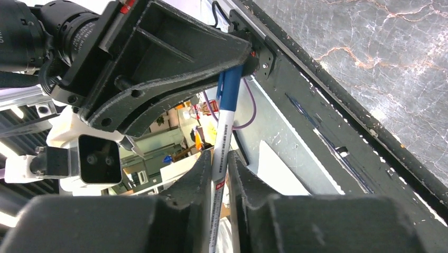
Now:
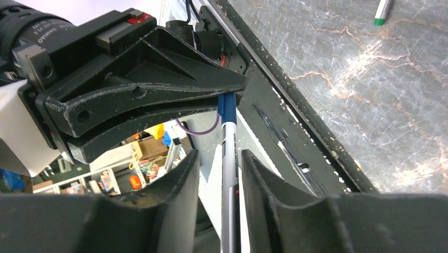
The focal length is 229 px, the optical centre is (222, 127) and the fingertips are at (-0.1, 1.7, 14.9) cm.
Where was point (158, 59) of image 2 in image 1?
[155, 46]
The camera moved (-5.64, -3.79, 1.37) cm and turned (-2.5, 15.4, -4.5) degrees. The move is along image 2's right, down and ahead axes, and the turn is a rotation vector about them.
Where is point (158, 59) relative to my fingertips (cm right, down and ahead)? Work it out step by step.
Match in image 1: (155, 46)
Lens distortion: small
Without the rotation = (155, 46) rotated by (2.5, -15.4, 4.5) degrees = (87, 15)
Disparity in x = 87 - 158 = -71 px
Pixels from centre = 87 - 222 = -135 px
Depth = (focal length * move right - pixels from centre * move ahead) / disparity = (229 * (-5.64) - (-135) * 1.37) / (-71) = (-1291.56 - (-184.95)) / (-71) = -1106.61 / (-71) = 15.6 cm
Right of the camera = (x - centre x) * depth / focal length = (158 - 222) * 15.6 / 229 = -4.4 cm
Down from the camera = (y - centre y) * depth / focal length = (59 - 127) * 15.6 / 229 = -4.6 cm
From the fingertips = (right, down, depth) - fingertips = (-4.4, -4.6, 15.6) - (-0.1, 1.7, 14.9) = (-4.3, -6.3, 0.7) cm
Between the fingers? no
